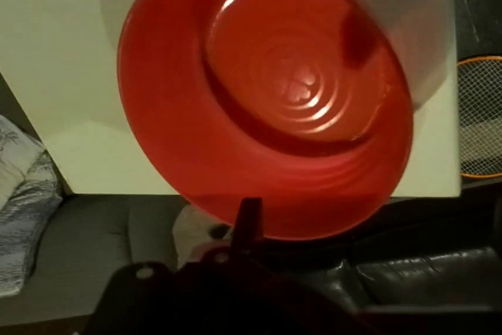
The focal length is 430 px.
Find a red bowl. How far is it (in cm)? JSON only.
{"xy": [265, 98], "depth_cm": 21.3}
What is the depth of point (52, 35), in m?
0.237
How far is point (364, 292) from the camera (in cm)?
142.3
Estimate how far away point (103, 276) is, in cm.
137.9
